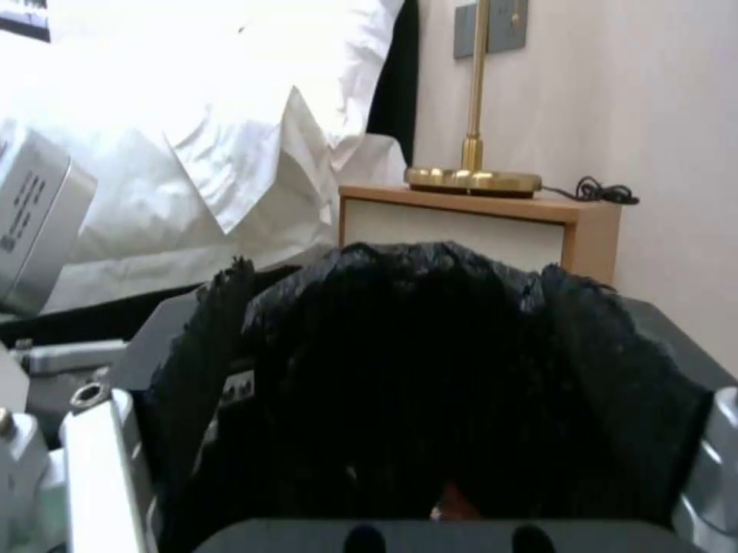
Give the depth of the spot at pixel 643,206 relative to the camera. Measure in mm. About 699mm.
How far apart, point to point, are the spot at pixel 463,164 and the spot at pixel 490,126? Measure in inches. roughly 11.8in
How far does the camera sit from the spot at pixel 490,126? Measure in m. I'd say 0.875m.
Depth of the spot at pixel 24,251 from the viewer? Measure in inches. About 4.5in from the camera.
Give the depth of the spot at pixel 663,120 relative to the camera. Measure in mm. Maybe 671mm.
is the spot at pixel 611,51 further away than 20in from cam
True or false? True.
